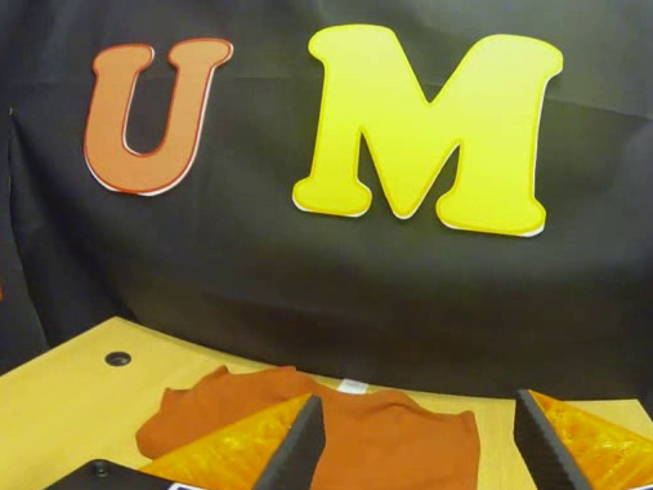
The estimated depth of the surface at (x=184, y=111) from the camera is 643 mm.
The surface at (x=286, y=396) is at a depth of 650 mm.
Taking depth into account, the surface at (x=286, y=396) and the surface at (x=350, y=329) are 170 mm apart.
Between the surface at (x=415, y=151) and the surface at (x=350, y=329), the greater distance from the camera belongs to the surface at (x=350, y=329).
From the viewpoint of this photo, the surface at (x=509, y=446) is 530 mm away.
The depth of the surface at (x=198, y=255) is 691 mm.
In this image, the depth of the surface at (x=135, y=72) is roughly 654 mm.
